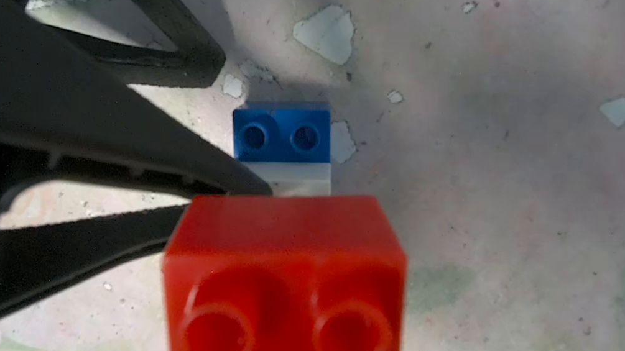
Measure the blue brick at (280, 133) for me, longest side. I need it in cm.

~3.1 centimeters

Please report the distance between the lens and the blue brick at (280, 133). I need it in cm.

~13.5 centimeters

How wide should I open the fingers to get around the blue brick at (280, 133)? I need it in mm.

~18 millimeters

